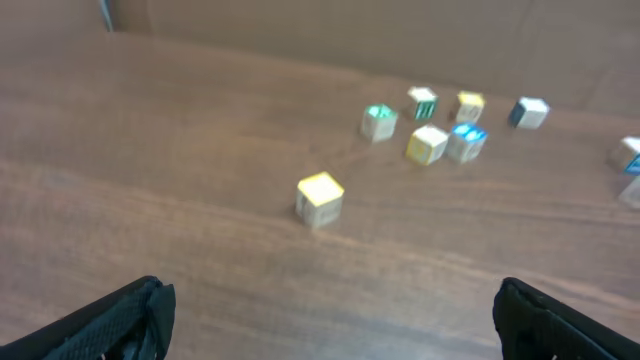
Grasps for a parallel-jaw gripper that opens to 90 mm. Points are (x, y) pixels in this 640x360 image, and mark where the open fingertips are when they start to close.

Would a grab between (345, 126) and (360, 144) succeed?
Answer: No

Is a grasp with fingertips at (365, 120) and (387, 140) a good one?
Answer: Yes

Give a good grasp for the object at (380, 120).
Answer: [[353, 124], [401, 134]]

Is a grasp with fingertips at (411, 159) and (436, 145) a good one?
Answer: Yes

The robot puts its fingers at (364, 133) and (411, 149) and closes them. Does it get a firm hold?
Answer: No

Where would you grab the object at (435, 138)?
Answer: [[400, 146], [448, 159]]

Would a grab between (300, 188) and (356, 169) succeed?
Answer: No

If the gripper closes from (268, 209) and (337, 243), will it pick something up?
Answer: No

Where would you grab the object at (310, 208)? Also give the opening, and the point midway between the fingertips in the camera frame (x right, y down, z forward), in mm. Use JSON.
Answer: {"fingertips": [[284, 222], [350, 199]], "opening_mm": 67, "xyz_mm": [-2, 25, 289]}

